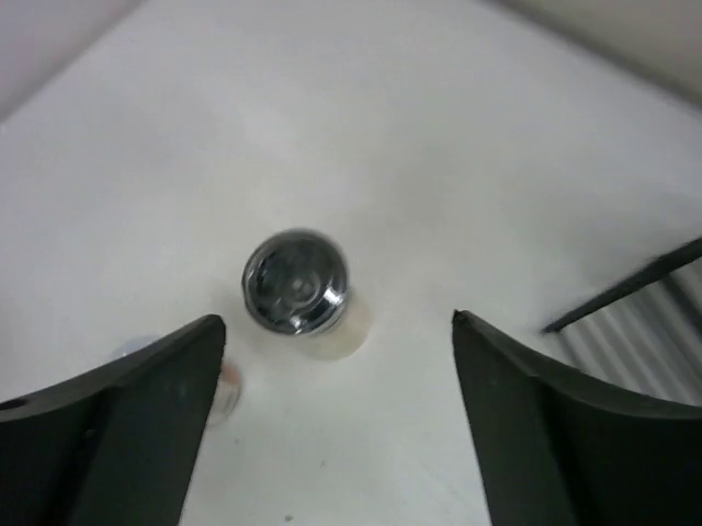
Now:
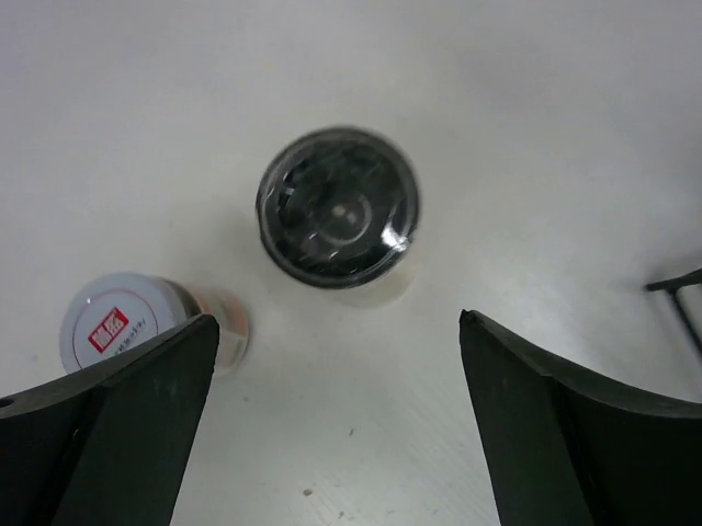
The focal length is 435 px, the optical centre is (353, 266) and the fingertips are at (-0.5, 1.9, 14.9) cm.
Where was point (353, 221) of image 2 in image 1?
[308, 289]
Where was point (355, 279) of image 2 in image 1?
[308, 327]
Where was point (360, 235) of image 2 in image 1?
[313, 298]
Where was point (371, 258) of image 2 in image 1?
[317, 311]
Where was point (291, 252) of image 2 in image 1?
[266, 313]
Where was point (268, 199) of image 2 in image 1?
[250, 278]
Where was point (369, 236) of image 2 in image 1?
[317, 298]
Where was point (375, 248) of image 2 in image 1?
[320, 304]
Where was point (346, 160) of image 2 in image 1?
[298, 252]
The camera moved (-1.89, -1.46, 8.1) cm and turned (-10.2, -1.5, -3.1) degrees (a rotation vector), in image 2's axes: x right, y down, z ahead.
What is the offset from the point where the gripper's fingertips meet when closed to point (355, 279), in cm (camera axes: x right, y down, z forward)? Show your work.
Match in image 1: (308, 327)
Lens distortion: small
Corrected for the turn = (308, 327) rotated by (10.2, 1.5, 3.1) degrees = (319, 247)
Disparity in x = 319 − 355 = -36 px
Pixels from centre = 319 − 353 = -34 px
Depth = (focal length × move right − pixels from centre × move ahead) ÷ disparity = (435 × (-1.89) − (-34) × 8.1) ÷ (-36) = (-822.15 − (-275.4)) ÷ (-36) = -546.75 ÷ (-36) = 15.2 cm
Right of the camera = (x − centre x) × depth ÷ focal length = (355 − 353) × 15.2 ÷ 435 = 0.1 cm
Down from the camera = (y − centre y) × depth ÷ focal length = (279 − 266) × 15.2 ÷ 435 = 0.5 cm
From the fingertips = (right, down, depth) − fingertips = (0.1, 0.5, 15.2) − (-0.5, 1.9, 14.9) = (0.6, -1.4, 0.3) cm
Would the fingertips close on that exact spot? maybe
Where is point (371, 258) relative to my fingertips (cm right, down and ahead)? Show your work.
Match in image 1: (317, 311)
Lens distortion: small
Corrected for the turn = (317, 311) rotated by (10.2, 1.5, 3.1) degrees = (328, 232)
Disparity in x = 328 − 371 = -43 px
Pixels from centre = 328 − 353 = -25 px
Depth = (focal length × move right − pixels from centre × move ahead) ÷ disparity = (435 × (-1.89) − (-25) × 8.1) ÷ (-43) = (-822.15 − (-202.5)) ÷ (-43) = -619.65 ÷ (-43) = 14.4 cm
Right of the camera = (x − centre x) × depth ÷ focal length = (371 − 353) × 14.4 ÷ 435 = 0.6 cm
Down from the camera = (y − centre y) × depth ÷ focal length = (258 − 266) × 14.4 ÷ 435 = -0.3 cm
From the fingertips = (right, down, depth) − fingertips = (0.6, -0.3, 14.4) − (-0.5, 1.9, 14.9) = (1.1, -2.2, -0.5) cm
Would the fingertips close on that exact spot? maybe
